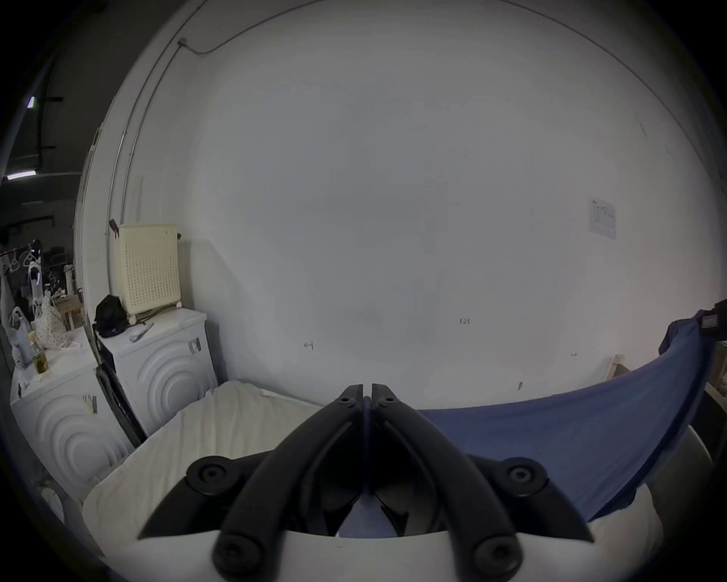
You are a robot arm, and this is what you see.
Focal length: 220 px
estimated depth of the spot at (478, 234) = 0.694 m
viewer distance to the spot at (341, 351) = 0.907 m
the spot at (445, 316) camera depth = 0.776 m
